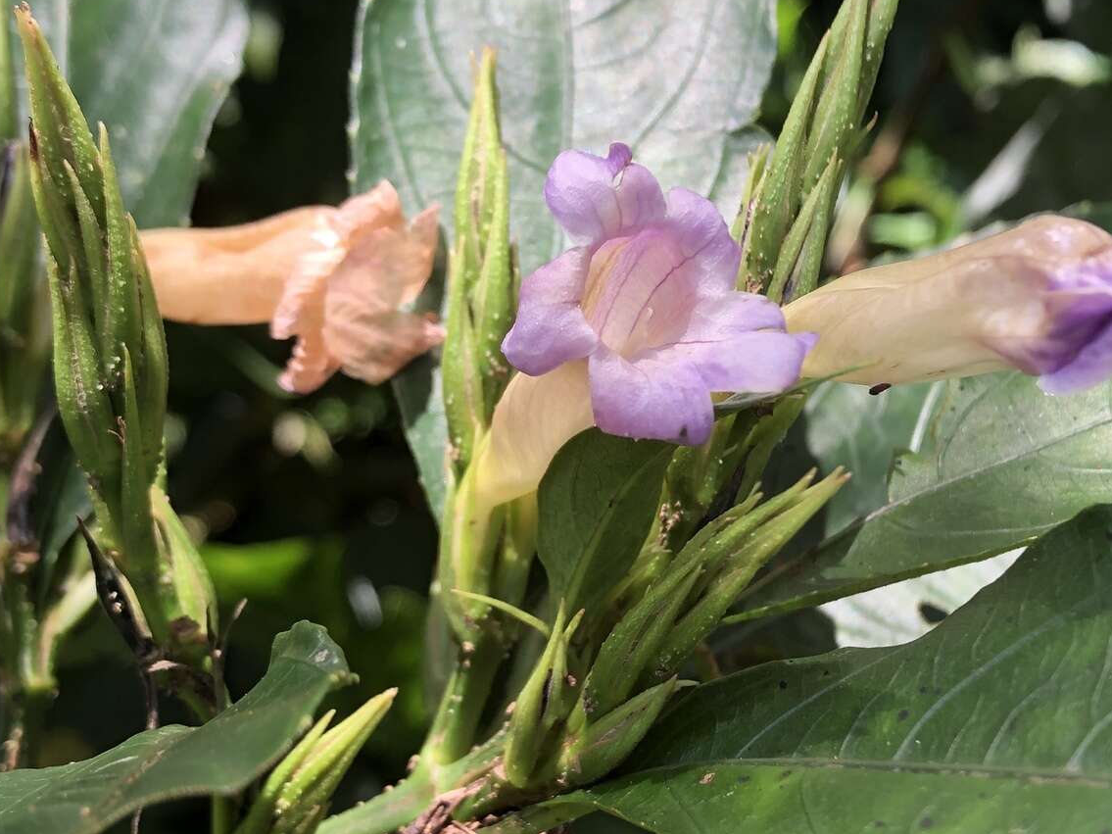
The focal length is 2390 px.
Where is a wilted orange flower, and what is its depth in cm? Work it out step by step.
Position in the image: (310, 281)
Endpoints: (153, 269), (418, 294)
Size in pixels = sqrt((418 - 153)^2 + (294 - 269)^2) = 266 px
Physical size ≈ 2.9 cm
Distance = focal length * physical size / size in pixels = 2390 * 2.9 / 266 = 26.1 cm
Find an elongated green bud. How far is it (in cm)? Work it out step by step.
Position in the image: (478, 273)
Endpoints: (462, 466), (491, 53)
Size in pixels = sqrt((491 - 462)^2 + (466 - 53)^2) = 414 px
Physical size ≈ 4.1 cm
Distance = focal length * physical size / size in pixels = 2390 * 4.1 / 414 = 23.7 cm
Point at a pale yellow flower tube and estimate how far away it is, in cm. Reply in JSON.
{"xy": [986, 312], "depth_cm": 21.0}
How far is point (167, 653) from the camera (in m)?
0.232
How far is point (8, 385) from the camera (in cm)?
26.3
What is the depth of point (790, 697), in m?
0.216
